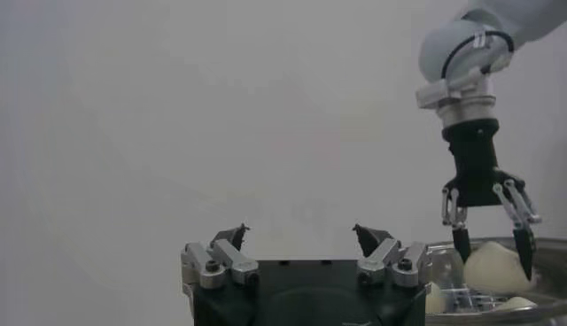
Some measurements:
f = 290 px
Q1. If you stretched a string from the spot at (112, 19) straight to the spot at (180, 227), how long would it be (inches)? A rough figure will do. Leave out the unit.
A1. 20

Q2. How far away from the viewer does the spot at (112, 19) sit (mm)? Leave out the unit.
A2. 658

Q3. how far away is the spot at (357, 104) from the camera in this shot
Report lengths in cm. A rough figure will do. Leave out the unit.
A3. 72

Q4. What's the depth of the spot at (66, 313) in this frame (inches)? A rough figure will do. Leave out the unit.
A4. 23

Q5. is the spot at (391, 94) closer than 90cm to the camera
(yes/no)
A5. Yes

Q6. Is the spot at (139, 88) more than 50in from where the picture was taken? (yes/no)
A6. No

